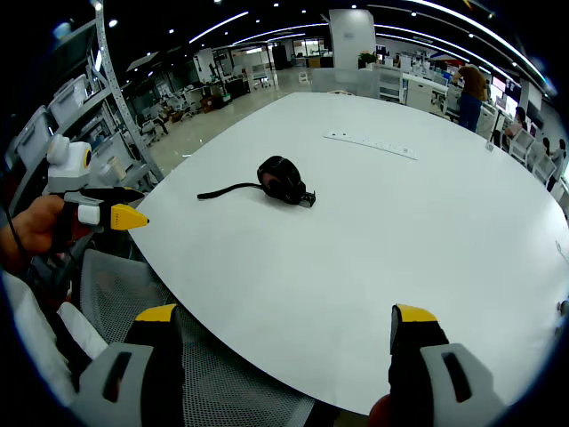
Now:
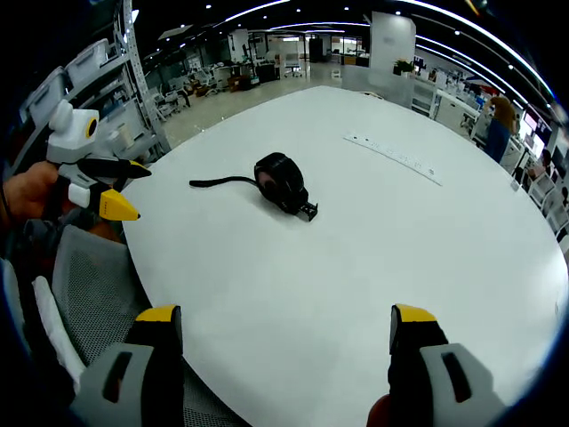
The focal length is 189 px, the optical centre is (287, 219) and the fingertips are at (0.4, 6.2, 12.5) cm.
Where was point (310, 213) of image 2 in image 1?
[310, 199]
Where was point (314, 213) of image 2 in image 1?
[313, 199]
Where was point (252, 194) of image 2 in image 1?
[257, 195]
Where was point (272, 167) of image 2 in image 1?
[273, 168]
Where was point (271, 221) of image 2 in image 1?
[279, 214]
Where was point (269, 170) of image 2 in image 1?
[271, 170]
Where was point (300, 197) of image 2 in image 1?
[300, 189]
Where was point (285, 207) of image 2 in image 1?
[289, 199]
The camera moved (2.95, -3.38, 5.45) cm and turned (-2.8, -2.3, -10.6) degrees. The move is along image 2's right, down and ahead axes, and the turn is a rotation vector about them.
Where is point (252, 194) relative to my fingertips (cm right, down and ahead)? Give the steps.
In image 1: (257, 195)
Lens distortion: small
Corrected for the turn = (257, 195) rotated by (2.8, 2.3, 10.6) degrees = (270, 181)
Disparity in x = 270 - 252 = 18 px
Pixels from centre = 270 - 287 = -17 px
Depth = (focal length · move right - pixels from centre · move ahead) / disparity = (189 · 2.95 - (-17) · 5.45) / 18 = (557.55 - (-92.65)) / 18 = 650.2 / 18 = 36.1 cm
Right of the camera = (x - centre x) · depth / focal length = (252 - 287) · 36.1 / 189 = -6.7 cm
Down from the camera = (y - centre y) · depth / focal length = (194 - 219) · 36.1 / 189 = -4.8 cm
From the fingertips = (right, down, depth) - fingertips = (-6.7, -4.8, 36.1) - (0.4, 6.2, 12.5) = (-7.1, -11.0, 23.6) cm
Between the fingers? no
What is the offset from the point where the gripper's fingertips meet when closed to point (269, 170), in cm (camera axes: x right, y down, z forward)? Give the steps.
In image 1: (271, 170)
Lens distortion: small
Corrected for the turn = (271, 170) rotated by (2.8, 2.3, 10.6) degrees = (289, 159)
Disparity in x = 289 - 269 = 20 px
Pixels from centre = 289 - 287 = 2 px
Depth = (focal length · move right - pixels from centre · move ahead) / disparity = (189 · 2.95 - 2 · 5.45) / 20 = (557.55 - 10.9) / 20 = 546.65 / 20 = 27.3 cm
Right of the camera ≈ -2.7 cm
Down from the camera ≈ -7.3 cm
From the fingertips = (right, down, depth) - fingertips = (-2.7, -7.3, 27.3) - (0.4, 6.2, 12.5) = (-3.1, -13.5, 14.8) cm
Between the fingers? no
